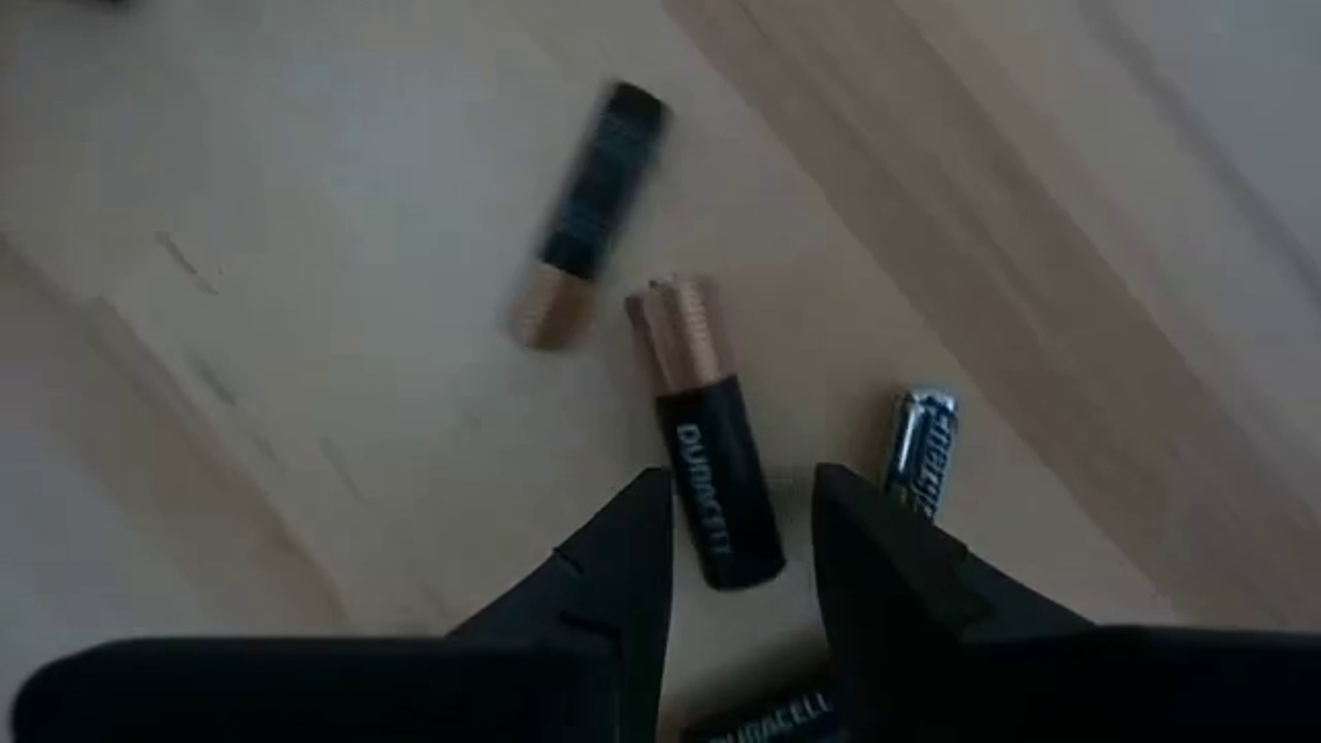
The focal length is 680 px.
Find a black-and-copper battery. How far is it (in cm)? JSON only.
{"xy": [671, 310], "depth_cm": 10.6}
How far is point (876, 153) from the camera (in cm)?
10.9
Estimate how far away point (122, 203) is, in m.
0.117
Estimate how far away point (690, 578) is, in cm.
11.7
